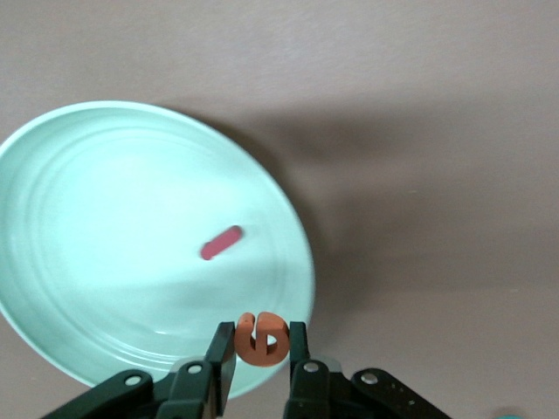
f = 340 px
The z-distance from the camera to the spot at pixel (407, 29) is 161 millimeters.
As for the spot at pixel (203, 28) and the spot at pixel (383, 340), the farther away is the spot at pixel (383, 340).
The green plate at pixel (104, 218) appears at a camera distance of 204 millimeters.
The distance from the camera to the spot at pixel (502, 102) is 168 millimeters.
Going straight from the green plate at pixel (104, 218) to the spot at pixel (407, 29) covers 196 millimeters.
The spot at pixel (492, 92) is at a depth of 167 millimeters.
